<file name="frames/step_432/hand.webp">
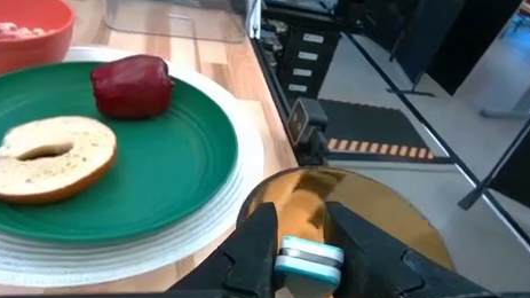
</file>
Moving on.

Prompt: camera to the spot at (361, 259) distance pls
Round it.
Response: 0.07 meters.

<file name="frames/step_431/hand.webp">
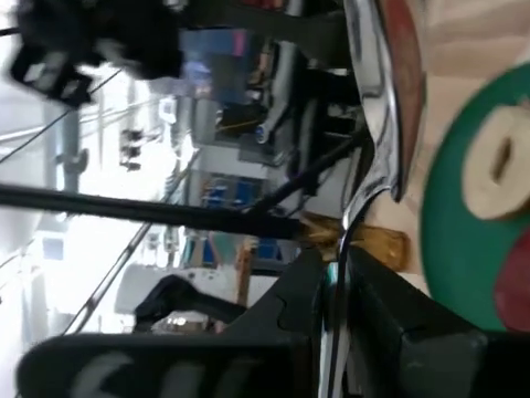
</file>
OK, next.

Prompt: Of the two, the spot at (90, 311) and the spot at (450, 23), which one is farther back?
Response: The spot at (90, 311).

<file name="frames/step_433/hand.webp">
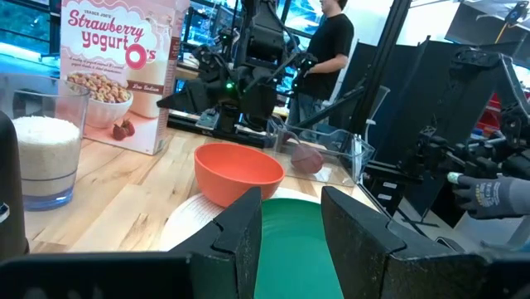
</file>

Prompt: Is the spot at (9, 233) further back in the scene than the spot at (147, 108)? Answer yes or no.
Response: No.

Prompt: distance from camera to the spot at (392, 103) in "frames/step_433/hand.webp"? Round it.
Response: 3.54 meters.

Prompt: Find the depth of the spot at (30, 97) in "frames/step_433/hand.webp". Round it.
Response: 0.28 meters.

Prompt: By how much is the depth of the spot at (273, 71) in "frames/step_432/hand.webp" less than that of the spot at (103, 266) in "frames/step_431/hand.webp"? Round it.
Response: 3.40 meters.

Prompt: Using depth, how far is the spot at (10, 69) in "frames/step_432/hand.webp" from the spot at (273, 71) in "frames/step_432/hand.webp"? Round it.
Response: 0.37 meters.

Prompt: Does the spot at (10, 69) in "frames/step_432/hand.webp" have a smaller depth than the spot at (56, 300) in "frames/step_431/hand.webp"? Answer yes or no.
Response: Yes.

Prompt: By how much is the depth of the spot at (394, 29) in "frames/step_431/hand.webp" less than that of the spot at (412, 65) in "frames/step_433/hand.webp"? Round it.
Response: 3.29 meters.

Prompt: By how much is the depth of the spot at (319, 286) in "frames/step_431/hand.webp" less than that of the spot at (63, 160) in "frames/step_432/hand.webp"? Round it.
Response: 0.24 meters.

